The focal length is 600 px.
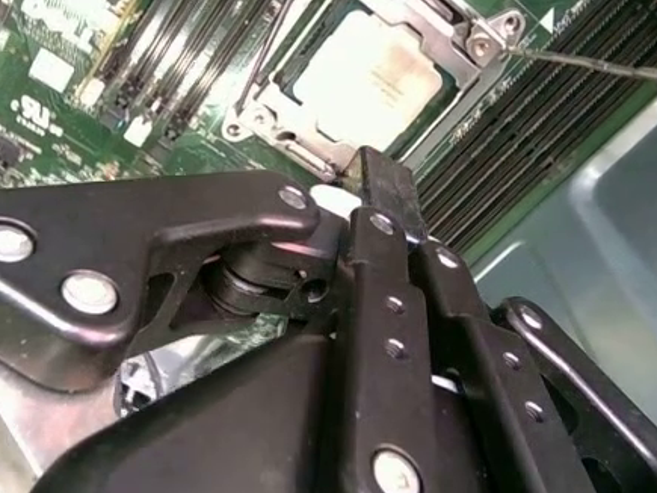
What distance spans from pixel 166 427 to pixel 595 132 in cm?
21.5

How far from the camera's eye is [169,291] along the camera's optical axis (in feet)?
0.32

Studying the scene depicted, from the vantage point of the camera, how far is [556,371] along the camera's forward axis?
0.11m

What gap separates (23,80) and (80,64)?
24mm

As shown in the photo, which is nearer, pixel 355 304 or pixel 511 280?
pixel 355 304

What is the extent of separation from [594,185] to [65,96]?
207 mm

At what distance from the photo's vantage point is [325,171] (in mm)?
235

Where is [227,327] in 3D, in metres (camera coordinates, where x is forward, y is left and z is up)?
(0.110, 0.018, -0.015)

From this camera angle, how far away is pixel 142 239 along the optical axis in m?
0.08

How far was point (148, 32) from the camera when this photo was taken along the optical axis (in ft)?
0.68

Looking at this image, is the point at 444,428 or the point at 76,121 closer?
the point at 444,428

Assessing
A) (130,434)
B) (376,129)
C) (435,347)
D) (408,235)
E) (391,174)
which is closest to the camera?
(130,434)

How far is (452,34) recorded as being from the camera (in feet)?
0.67

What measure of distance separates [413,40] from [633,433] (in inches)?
5.83

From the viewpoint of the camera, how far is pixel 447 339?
0.10m

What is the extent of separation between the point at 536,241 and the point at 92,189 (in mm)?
194

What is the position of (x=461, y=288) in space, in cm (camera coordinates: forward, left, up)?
(11.8, -2.6, -0.8)

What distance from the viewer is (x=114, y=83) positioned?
0.690ft

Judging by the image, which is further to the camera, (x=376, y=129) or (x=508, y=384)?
(x=376, y=129)

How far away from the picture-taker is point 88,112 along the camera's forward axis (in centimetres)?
22.8

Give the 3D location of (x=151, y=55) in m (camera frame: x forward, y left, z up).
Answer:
(0.211, 0.063, 0.068)

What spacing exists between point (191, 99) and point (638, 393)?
177 millimetres

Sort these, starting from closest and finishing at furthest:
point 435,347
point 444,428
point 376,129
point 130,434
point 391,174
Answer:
point 130,434, point 444,428, point 435,347, point 391,174, point 376,129
